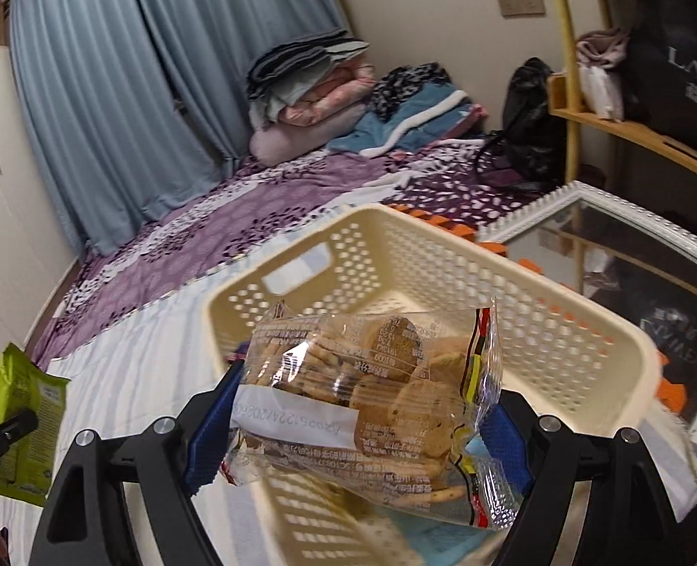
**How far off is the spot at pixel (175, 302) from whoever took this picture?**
I'd estimate 677 mm.

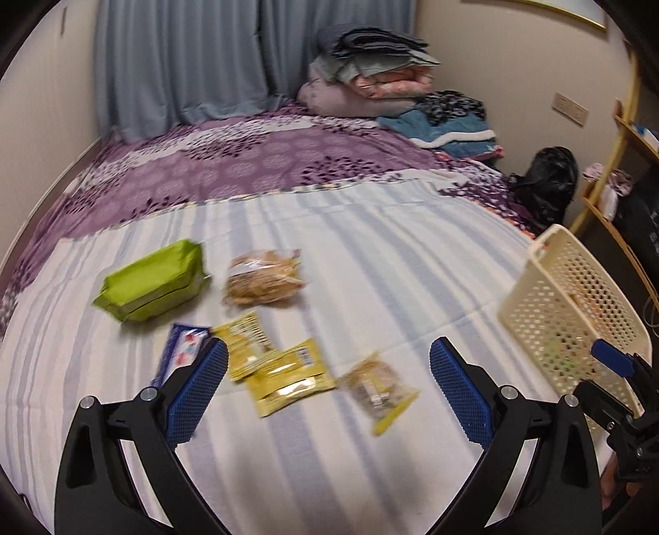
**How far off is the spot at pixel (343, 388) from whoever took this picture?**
I'd estimate 220 mm.

